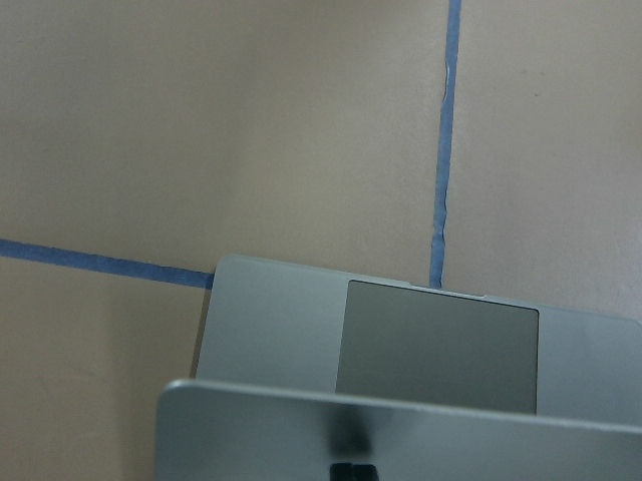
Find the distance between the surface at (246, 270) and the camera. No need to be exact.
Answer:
29 cm
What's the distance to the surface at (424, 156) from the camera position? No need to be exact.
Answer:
34 cm
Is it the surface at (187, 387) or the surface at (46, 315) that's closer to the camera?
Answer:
the surface at (187, 387)
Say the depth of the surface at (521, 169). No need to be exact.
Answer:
36 cm
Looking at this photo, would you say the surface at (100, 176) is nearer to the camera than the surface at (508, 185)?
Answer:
yes
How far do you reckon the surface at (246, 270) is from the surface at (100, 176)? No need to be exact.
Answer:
11 cm
